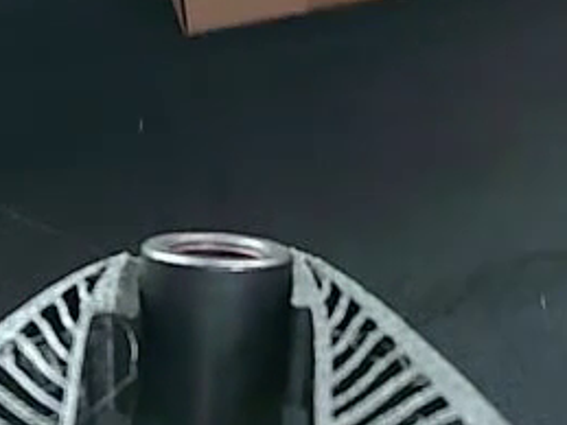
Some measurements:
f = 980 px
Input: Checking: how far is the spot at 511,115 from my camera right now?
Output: approximately 422 mm
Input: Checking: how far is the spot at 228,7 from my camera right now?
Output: approximately 456 mm
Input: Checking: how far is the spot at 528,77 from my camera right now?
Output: approximately 438 mm
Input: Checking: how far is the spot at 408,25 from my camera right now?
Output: approximately 469 mm
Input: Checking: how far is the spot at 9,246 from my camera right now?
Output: approximately 378 mm
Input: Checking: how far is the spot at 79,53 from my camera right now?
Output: approximately 461 mm
